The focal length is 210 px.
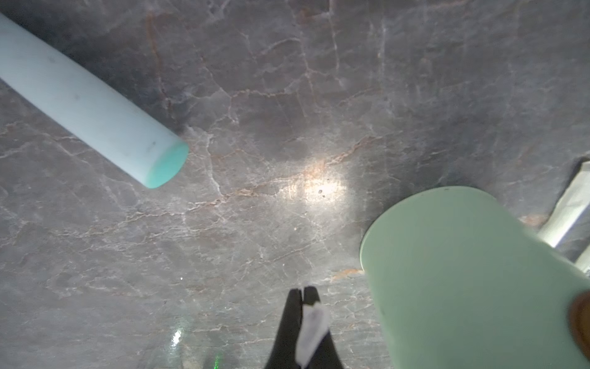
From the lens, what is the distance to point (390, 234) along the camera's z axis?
13.3cm

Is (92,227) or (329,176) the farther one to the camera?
(92,227)

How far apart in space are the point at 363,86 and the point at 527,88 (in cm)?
8.5

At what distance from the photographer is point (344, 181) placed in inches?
5.26

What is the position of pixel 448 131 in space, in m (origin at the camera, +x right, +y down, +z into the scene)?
(0.087, -0.028, 0.117)

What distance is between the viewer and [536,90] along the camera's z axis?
0.106 meters

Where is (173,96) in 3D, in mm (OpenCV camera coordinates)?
(-62, -42, 108)

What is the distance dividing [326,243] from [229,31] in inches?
5.45

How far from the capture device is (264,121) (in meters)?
0.114

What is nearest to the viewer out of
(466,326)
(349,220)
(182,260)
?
(466,326)

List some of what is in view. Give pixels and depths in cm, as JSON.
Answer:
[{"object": "pale blue handle", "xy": [87, 105], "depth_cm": 8.4}]

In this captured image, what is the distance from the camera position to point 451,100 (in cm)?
10.8

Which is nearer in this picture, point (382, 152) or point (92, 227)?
point (382, 152)

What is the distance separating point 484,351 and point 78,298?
30.7 centimetres

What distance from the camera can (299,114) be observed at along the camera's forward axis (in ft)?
0.369

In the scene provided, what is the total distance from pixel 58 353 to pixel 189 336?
17.9cm

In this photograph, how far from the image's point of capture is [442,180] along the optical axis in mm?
133

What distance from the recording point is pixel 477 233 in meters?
0.106
